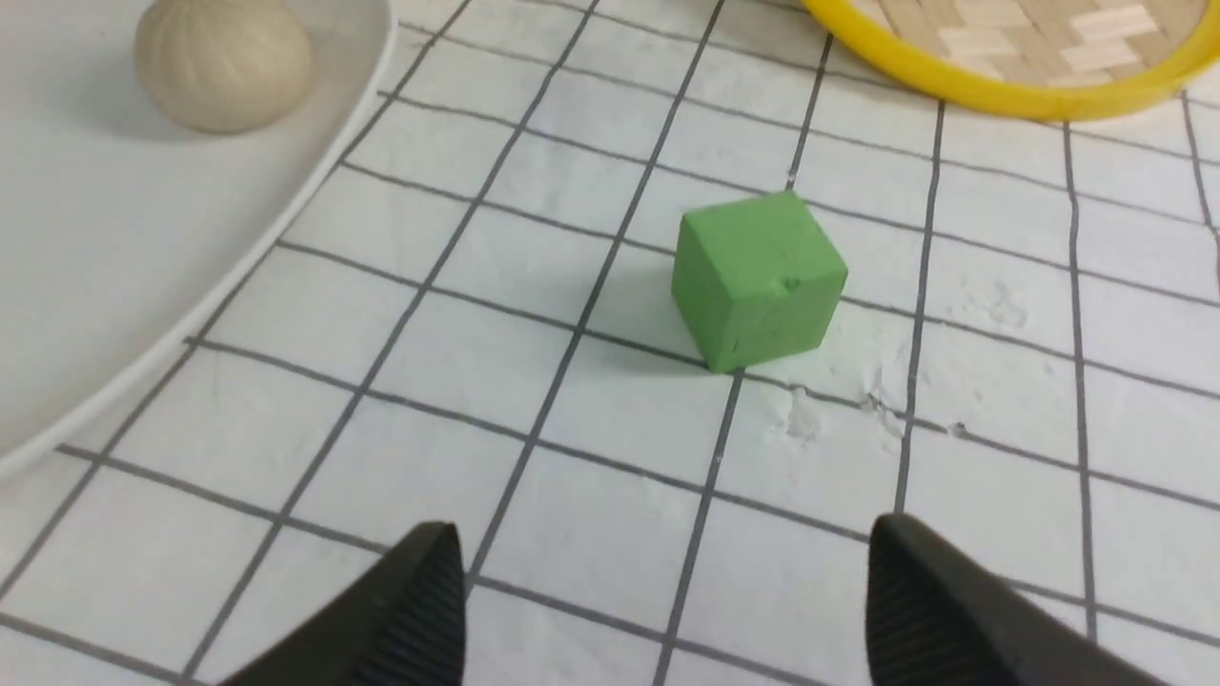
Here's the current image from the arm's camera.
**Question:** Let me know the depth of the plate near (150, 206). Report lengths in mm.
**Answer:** 263 millimetres

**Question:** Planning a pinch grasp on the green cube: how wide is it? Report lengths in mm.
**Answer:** 50 millimetres

